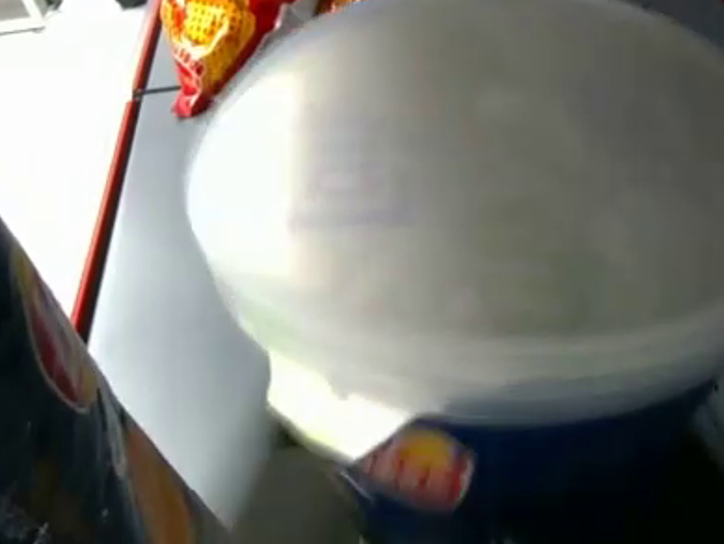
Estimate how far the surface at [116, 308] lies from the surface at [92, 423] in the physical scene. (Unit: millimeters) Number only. 193
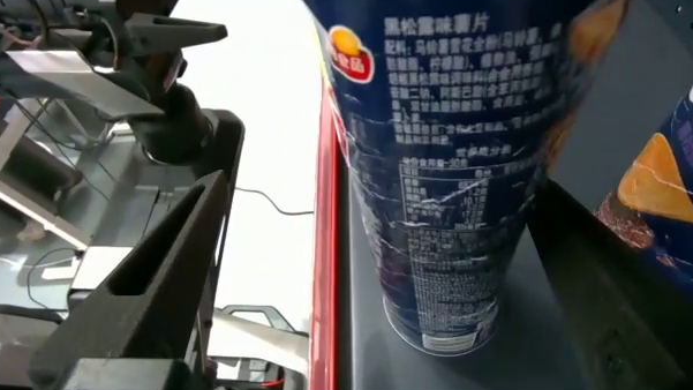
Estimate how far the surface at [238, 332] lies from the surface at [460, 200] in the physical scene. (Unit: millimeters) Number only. 906
